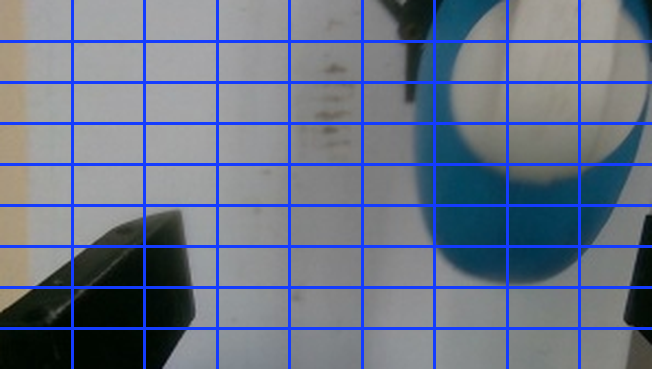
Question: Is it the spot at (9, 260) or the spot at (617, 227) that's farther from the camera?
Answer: The spot at (9, 260)

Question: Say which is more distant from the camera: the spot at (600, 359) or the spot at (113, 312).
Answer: The spot at (600, 359)

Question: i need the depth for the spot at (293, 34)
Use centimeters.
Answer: 37.1 centimetres

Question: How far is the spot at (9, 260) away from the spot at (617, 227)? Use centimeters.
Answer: 51.7 centimetres

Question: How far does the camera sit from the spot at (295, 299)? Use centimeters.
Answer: 38.2 centimetres

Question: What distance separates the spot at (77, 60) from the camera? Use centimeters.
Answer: 41.0 centimetres

